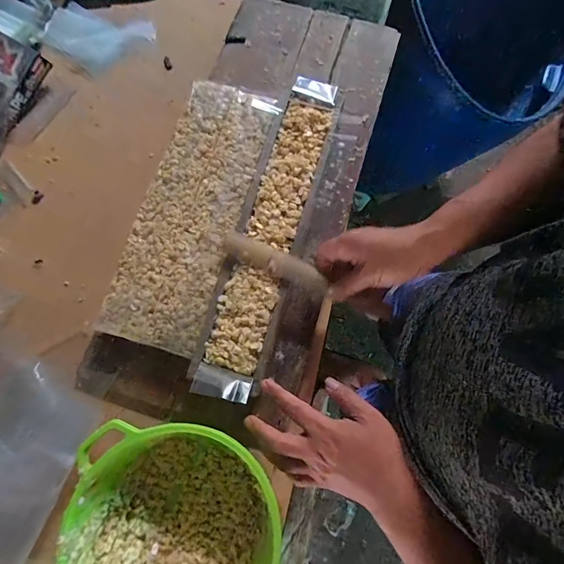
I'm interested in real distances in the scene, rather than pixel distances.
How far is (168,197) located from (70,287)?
0.184 m

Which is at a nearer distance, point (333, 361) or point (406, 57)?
point (406, 57)

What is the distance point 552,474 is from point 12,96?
738 mm

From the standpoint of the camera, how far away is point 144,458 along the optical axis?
0.439m

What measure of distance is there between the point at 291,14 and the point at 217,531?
2.443 ft

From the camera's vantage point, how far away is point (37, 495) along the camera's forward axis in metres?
0.450

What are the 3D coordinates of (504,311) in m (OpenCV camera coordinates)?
(0.172, 0.023, 0.284)

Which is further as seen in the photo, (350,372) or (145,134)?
(350,372)

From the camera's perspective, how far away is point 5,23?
1.901ft

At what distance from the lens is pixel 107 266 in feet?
1.681

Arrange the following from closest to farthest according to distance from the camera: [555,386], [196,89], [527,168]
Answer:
[555,386]
[527,168]
[196,89]

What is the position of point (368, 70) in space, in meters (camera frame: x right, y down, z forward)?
(0.134, -0.328, 0.569)

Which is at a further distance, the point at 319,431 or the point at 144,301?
the point at 144,301

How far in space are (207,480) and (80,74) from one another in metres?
0.624

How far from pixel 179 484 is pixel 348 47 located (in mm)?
665

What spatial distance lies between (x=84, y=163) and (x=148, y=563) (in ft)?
1.718

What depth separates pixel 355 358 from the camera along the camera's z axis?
4.039ft

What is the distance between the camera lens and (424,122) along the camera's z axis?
2.926ft

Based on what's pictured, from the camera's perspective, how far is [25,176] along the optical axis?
1.754 feet

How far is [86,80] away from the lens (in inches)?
22.75

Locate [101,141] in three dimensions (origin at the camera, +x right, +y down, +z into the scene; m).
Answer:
(-0.271, -0.212, 0.553)

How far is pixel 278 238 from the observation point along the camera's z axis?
465 millimetres

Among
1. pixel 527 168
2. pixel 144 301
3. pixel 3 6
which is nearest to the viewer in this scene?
pixel 527 168
